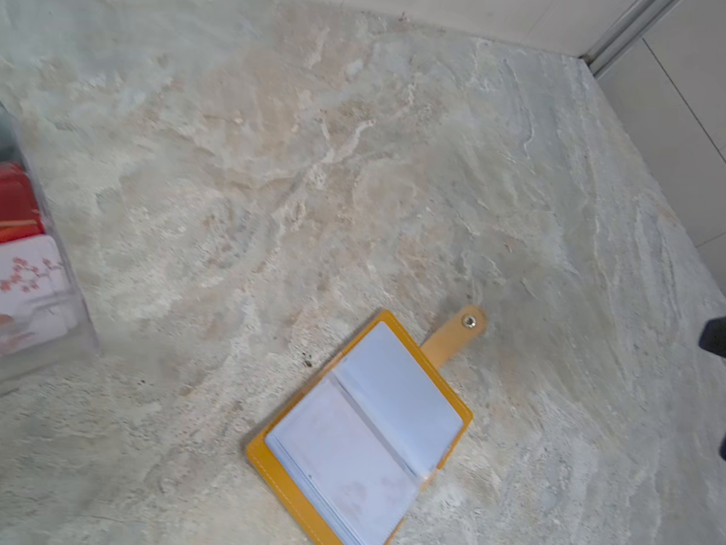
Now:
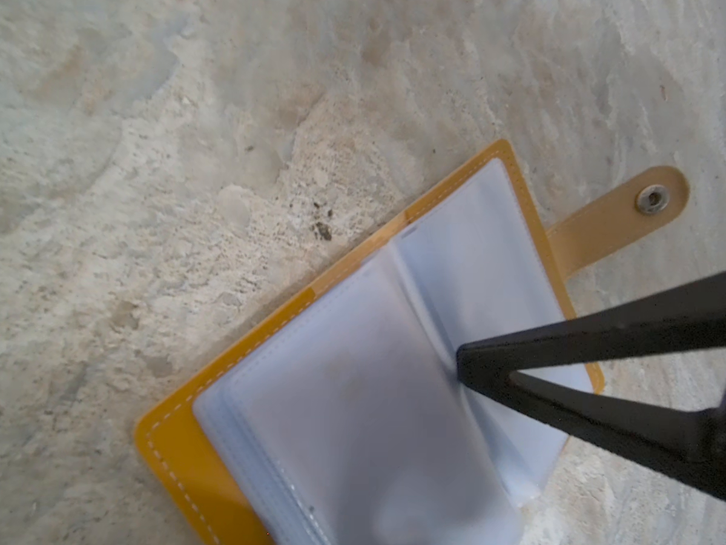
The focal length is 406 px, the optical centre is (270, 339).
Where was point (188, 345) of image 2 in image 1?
[259, 414]
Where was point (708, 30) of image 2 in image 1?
[541, 201]
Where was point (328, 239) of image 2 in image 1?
[310, 366]
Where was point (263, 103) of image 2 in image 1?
[278, 320]
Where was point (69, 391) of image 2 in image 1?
[223, 433]
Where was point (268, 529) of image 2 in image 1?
[294, 482]
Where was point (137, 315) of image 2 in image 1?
[241, 405]
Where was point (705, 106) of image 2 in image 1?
[546, 244]
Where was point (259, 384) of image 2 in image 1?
[287, 425]
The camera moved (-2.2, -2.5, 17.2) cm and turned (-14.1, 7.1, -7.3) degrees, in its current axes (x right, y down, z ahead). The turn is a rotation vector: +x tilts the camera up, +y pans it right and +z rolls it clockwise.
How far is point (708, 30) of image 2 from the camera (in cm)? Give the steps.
Match in image 1: (541, 201)
Lens distortion: small, but non-square pixels can throw off triangulation
Estimated depth ~ 27.5 cm
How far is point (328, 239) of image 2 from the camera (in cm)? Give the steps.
Match in image 1: (310, 366)
Lens distortion: small
With the camera's turn undone = (310, 366) rotated by (14.1, -7.1, 7.3) degrees = (262, 267)
Shift in x = 262 - 328 = -66 px
Pixels from centre = 262 - 270 = -8 px
Depth = (focal length * move right - pixels from centre * move ahead) / shift = (406 * (-2.2) - (-8) * 17.2) / (-66) = (-893.2 - (-137.6)) / (-66) = -755.6 / (-66) = 11.4 cm
